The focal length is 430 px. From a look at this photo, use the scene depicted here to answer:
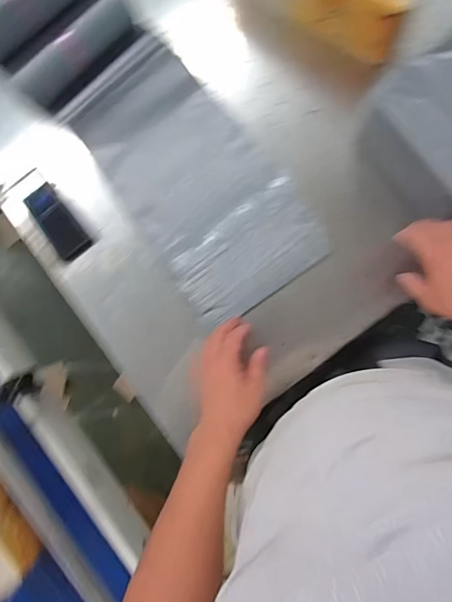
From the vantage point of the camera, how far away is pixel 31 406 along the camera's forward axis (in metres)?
0.875

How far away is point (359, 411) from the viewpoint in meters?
0.375

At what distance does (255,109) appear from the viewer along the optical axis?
69.5cm

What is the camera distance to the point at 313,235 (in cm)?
65.2

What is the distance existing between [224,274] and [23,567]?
61.6 centimetres

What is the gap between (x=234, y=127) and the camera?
26.61 inches

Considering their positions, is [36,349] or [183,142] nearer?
[183,142]

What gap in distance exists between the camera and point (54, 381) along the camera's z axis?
150.9 centimetres

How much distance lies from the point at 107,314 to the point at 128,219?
160mm

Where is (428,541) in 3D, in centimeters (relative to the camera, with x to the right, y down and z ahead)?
(10.7, 12.6, 23.8)

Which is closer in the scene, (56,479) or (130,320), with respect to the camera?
(130,320)

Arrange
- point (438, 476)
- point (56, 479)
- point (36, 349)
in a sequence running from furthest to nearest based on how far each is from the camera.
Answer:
point (36, 349) > point (56, 479) > point (438, 476)

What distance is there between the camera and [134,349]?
69.1 cm

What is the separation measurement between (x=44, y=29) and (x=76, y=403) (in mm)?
1225

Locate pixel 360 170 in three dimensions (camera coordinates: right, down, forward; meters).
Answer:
(0.219, -0.214, 0.687)

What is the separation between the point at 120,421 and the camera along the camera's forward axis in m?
1.533

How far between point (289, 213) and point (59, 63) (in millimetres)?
453

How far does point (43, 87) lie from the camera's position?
0.682m

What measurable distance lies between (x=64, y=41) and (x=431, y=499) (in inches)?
30.23

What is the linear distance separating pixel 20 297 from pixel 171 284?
1.118 meters

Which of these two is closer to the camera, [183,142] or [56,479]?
[183,142]

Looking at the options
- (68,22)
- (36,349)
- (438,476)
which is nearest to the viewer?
(438,476)

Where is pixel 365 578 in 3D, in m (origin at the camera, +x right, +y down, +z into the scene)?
(0.074, 0.146, 0.239)
